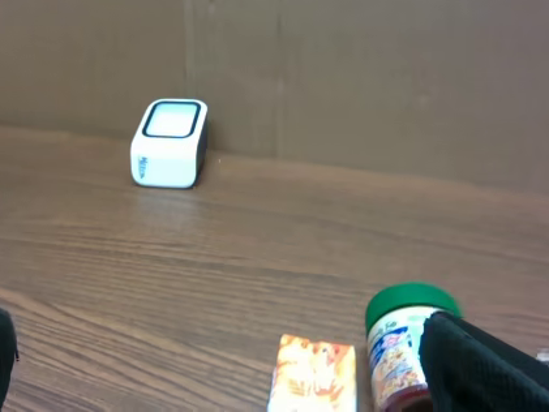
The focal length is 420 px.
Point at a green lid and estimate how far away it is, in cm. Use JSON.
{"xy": [402, 295], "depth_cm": 28.5}
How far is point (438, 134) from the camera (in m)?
0.552
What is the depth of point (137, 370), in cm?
30.8
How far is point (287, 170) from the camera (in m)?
0.615
